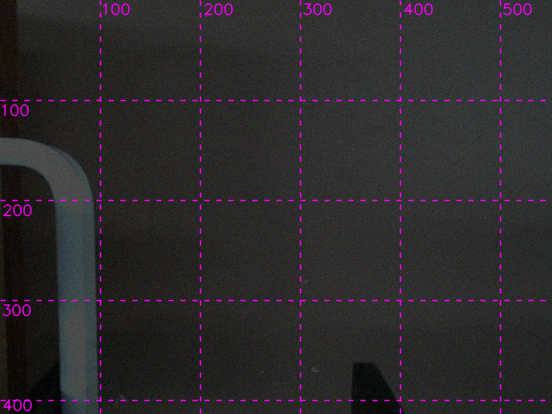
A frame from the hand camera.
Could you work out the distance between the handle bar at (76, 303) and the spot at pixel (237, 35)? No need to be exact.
194 mm
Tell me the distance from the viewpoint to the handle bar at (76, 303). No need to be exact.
121 mm
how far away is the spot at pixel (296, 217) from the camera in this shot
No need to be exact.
272 mm
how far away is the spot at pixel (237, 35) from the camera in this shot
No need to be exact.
265 mm
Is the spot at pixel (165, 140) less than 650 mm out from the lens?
yes
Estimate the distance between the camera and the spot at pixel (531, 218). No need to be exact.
279 mm
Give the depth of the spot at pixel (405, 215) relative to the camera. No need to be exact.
275 mm
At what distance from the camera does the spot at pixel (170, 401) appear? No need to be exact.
273 mm
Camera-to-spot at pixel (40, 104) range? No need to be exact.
261 mm
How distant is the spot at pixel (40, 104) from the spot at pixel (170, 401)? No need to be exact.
195 mm
